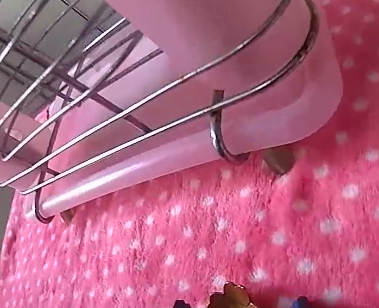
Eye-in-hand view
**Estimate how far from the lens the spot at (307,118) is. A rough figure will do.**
5 in from the camera.

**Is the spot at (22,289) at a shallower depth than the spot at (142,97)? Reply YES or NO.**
NO

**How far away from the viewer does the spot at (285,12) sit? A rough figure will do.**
Depth: 4 in.

